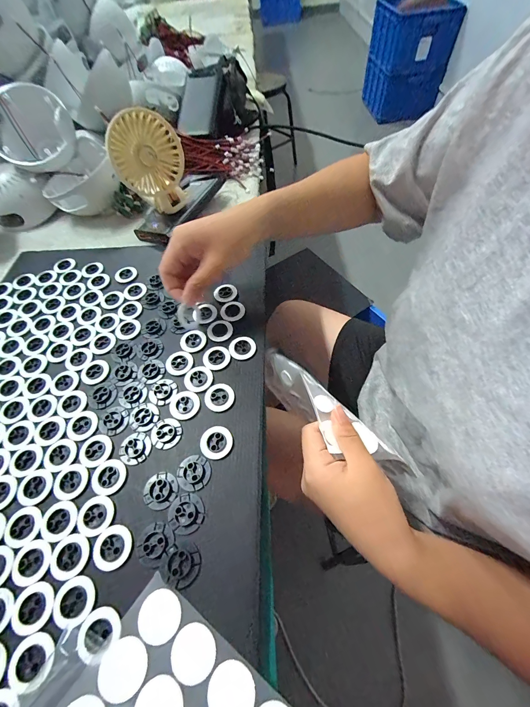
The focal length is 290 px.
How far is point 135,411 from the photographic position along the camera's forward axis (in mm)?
277

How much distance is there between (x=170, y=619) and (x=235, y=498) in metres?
0.08

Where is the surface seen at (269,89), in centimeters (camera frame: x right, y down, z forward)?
(2.5, -140.9, 153.8)

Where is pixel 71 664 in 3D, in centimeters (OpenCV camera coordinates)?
(-12.0, 19.4, 17.9)

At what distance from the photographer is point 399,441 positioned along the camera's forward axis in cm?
36.0

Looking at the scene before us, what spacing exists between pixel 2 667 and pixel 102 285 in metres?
0.35

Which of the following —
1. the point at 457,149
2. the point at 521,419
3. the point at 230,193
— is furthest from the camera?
the point at 230,193

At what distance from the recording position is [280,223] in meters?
0.30

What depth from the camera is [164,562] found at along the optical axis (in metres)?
0.21

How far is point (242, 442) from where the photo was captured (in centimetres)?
25.6

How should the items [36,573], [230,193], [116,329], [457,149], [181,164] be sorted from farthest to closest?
[230,193] → [181,164] → [116,329] → [457,149] → [36,573]

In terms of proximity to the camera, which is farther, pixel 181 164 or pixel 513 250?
pixel 181 164

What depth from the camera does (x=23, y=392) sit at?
0.964 feet

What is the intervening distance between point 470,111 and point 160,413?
0.37 m

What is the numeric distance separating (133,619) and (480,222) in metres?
0.38

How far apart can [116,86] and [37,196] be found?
10.60 inches

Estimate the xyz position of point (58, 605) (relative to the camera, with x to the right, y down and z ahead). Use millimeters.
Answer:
(-142, 174, 199)

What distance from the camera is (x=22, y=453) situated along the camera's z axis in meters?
0.26

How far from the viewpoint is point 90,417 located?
27.5cm

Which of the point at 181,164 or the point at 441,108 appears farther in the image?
the point at 181,164

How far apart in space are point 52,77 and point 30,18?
80mm

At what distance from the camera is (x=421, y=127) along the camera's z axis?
0.27m

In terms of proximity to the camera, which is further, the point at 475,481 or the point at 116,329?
the point at 116,329
